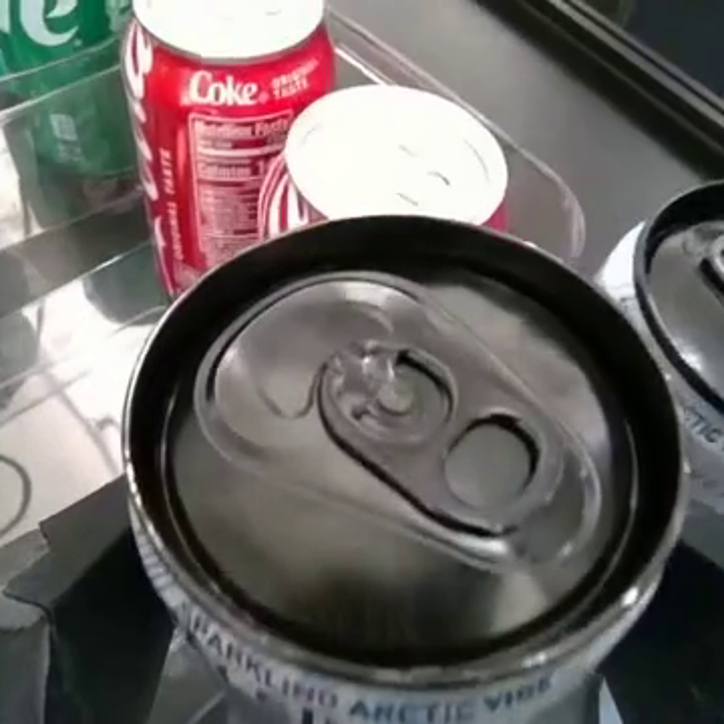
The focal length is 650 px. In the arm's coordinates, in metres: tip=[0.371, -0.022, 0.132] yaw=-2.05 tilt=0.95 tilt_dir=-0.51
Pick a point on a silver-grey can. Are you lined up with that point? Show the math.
Silver-grey can: pixel (403, 453)
Where the gripper would land, going straight down: (369, 476)
Offset right in the picture ~ -0.002 m
Offset up in the picture ~ -0.016 m, ignoring height (the point only appears above the landing spot because of the viewpoint)
Picture right, in the arm's axes = (cos(yaw), sin(yaw)) = (cos(-2.05), sin(-2.05)) = (-0.461, -0.887)
Picture up, in the arm's axes = (-sin(yaw), cos(yaw)) = (0.887, -0.461)
Move = offset right * picture right + offset up * picture up = -0.002 * (-0.461, -0.887) + (-0.016) * (0.887, -0.461) = (-0.013, 0.009) m
Target = tip + move = (0.371, -0.022) + (-0.013, 0.009) = (0.358, -0.013) m
Distance to move = sqrt((-0.013)**2 + 0.009**2) = 0.016 m
Lined up (within 0.02 m)? 0.016 < 0.02, so yes
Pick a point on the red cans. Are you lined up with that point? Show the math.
Red cans: pixel (228, 121)
Where the gripper would land, going straight down: (369, 476)
Offset right in the picture ~ -0.034 m
Offset up in the picture ~ 0.120 m
Picture right, in the arm's axes = (cos(yaw), sin(yaw)) = (cos(-2.05), sin(-2.05)) = (-0.461, -0.887)
Picture up, in the arm's axes = (-sin(yaw), cos(yaw)) = (0.887, -0.461)
Move = offset right * picture right + offset up * picture up = -0.034 * (-0.461, -0.887) + 0.120 * (0.887, -0.461) = (0.122, -0.025) m
Target = tip + move = (0.371, -0.022) + (0.122, -0.025) = (0.493, -0.047) m
Distance to move = sqrt(0.122**2 + (-0.025)**2) = 0.125 m
Lined up (within 0.02 m)? 0.125 >= 0.02, so no
